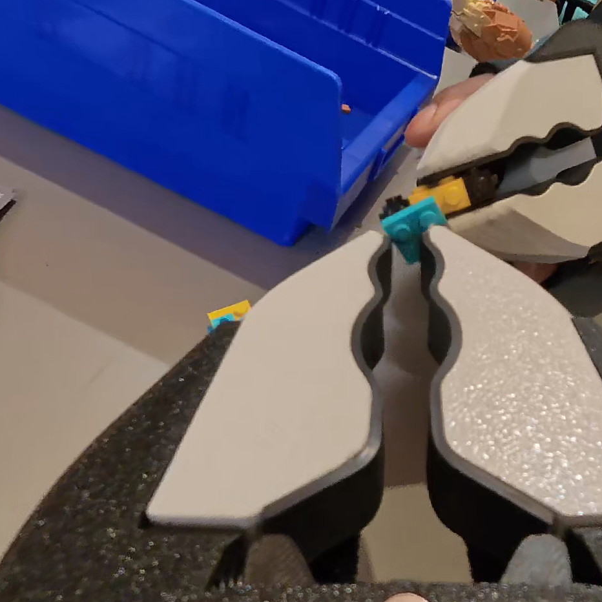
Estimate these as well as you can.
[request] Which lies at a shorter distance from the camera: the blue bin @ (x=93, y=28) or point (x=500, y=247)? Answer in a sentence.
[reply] Between the blue bin @ (x=93, y=28) and point (x=500, y=247), the one closer to the camera is point (x=500, y=247).
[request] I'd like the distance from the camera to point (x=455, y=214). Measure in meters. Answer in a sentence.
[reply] Point (x=455, y=214) appears at a camera distance of 0.140 m.
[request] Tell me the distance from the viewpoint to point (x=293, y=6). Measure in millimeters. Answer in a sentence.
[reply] The z-distance from the camera to point (x=293, y=6) is 386 mm.
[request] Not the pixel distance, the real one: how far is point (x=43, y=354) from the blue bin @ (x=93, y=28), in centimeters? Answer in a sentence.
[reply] The actual distance between point (x=43, y=354) and the blue bin @ (x=93, y=28) is close to 13.8 cm.
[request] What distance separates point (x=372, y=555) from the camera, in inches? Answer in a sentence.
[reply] The distance from the camera to point (x=372, y=555) is 7.2 in.
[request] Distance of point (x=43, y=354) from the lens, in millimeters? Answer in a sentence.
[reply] Looking through the camera, point (x=43, y=354) is about 214 mm away.
